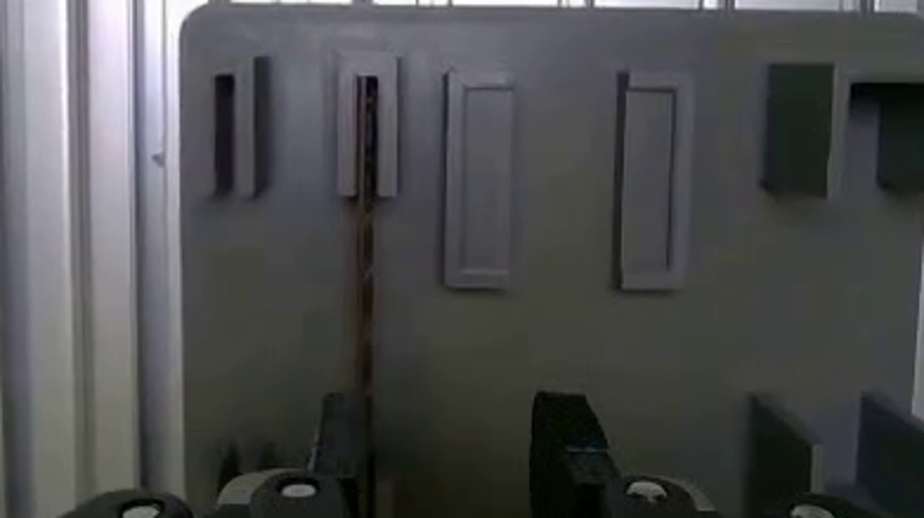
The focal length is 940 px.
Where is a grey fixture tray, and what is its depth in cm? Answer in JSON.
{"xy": [653, 216], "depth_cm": 25.0}
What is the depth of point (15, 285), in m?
0.267
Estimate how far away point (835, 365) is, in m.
0.262
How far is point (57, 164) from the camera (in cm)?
26.3
